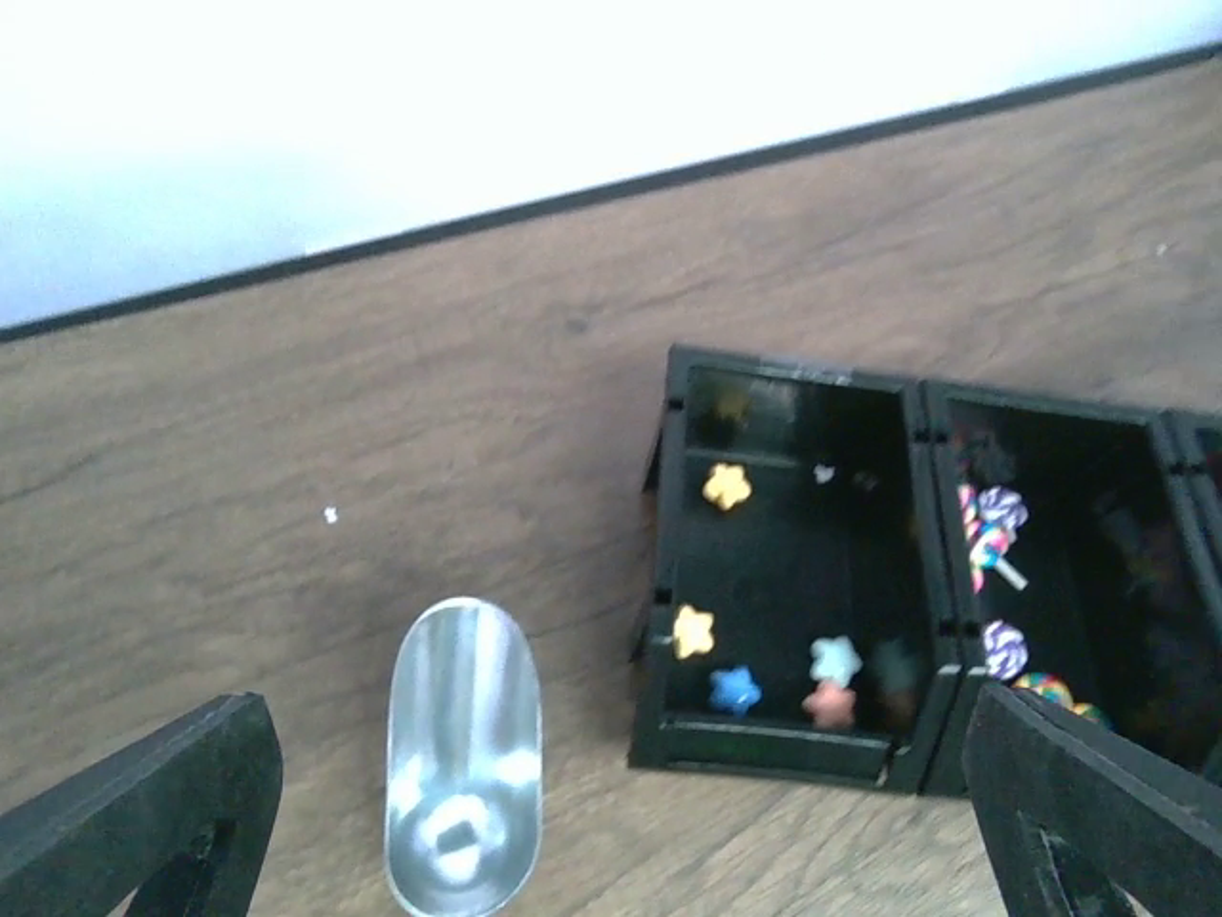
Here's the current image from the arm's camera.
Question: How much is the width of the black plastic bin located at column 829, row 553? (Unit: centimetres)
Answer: 11.9 cm.

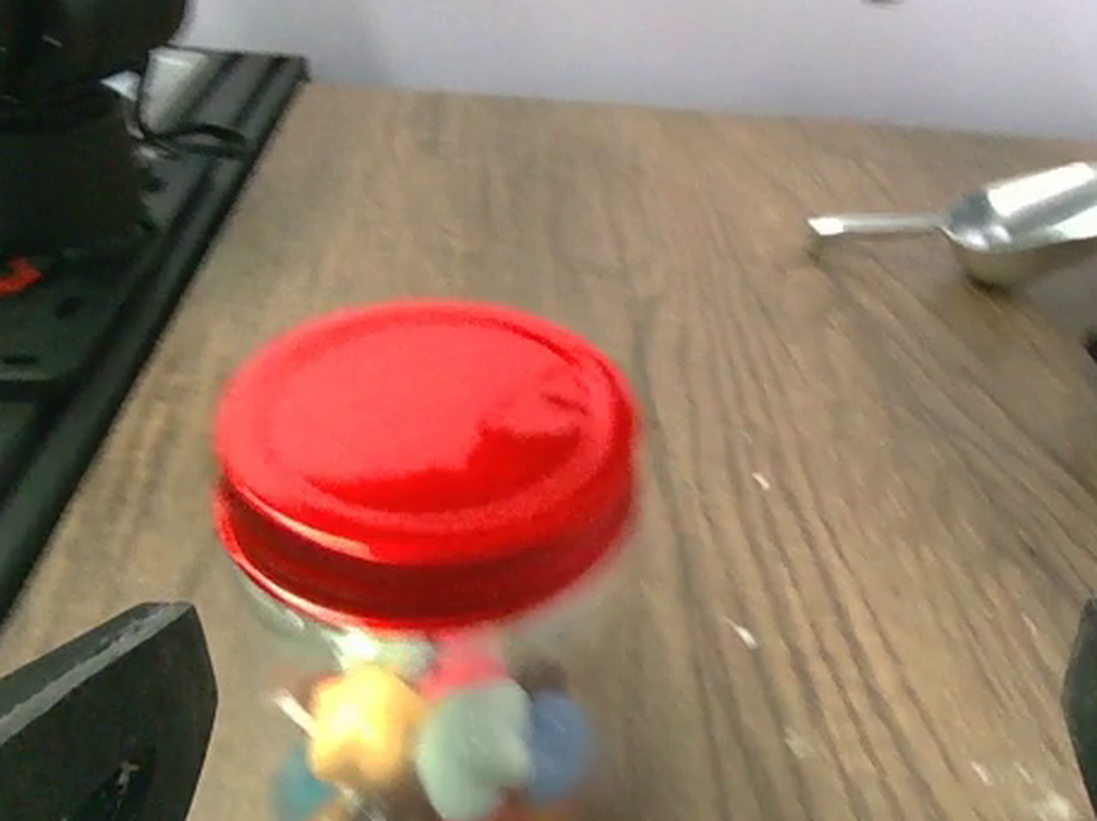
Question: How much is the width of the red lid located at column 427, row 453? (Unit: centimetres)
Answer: 5.7 cm.

